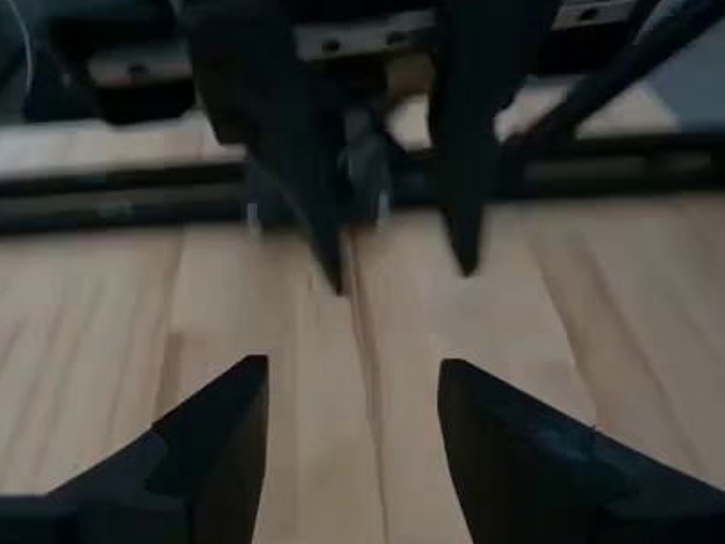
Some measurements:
**Is the surface at (x=666, y=53) at a shallower depth than the surface at (x=33, y=380)?**
No

**Is the surface at (x=195, y=130) at a shallower depth than the surface at (x=474, y=465)?**
No

**please estimate depth for the surface at (x=425, y=235)
(Unit: centimeters)**
Approximately 48.8 cm

**Distance from the surface at (x=666, y=53) to the surface at (x=657, y=56)? (Unit: centimeters)**
Approximately 0.6 cm

**How long would a straight line from the surface at (x=33, y=380) to the surface at (x=78, y=310) be? (Unit: centimeters)**
Approximately 6.6 cm

